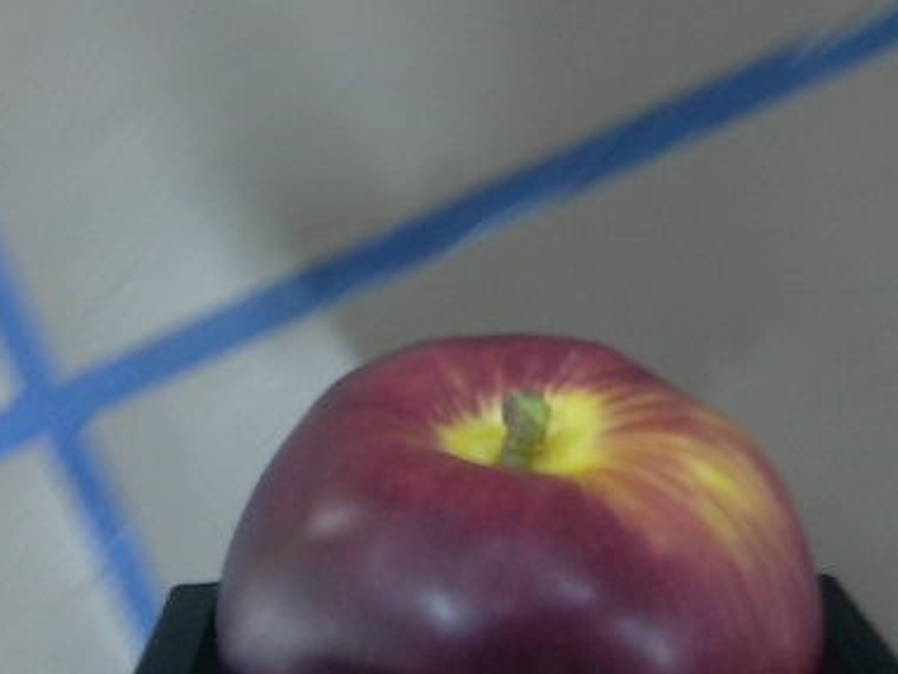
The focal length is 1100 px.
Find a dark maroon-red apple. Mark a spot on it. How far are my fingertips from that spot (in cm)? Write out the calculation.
Where the fingertips would meet: at (497, 619), depth ≈ 16.0 cm
Dark maroon-red apple: at (523, 580), depth ≈ 14.3 cm
Forward = object depth - fingertip depth = 14.3 - 16.0 = -1.7 cm
Right of the fingertips ≈ 0.2 cm
Down from the fingertips ≈ -1.1 cm
Distance = √(forward² + right² + down²) = √((-1.7)² + 0.2² + (-1.1)²) = 2.0 cm
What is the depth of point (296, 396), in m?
0.24
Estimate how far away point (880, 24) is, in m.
0.23
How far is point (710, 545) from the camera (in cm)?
14.9
